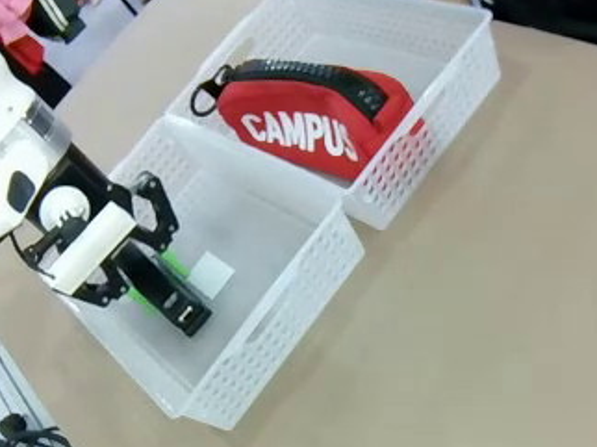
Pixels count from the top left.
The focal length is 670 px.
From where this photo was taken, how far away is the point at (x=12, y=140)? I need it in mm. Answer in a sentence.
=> Seen from the camera, the point at (x=12, y=140) lies at a depth of 489 mm.
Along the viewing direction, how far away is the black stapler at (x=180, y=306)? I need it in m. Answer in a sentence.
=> The range from the camera to the black stapler at (x=180, y=306) is 0.603 m.
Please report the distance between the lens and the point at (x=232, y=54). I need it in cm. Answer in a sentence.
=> The point at (x=232, y=54) appears at a camera distance of 74.3 cm.
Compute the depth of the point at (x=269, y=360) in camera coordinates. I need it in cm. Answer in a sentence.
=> The distance from the camera to the point at (x=269, y=360) is 53.2 cm.
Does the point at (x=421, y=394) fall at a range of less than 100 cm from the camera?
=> Yes
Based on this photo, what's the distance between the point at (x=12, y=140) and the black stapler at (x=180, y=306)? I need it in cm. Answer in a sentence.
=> The distance from the point at (x=12, y=140) to the black stapler at (x=180, y=306) is 21.5 cm.
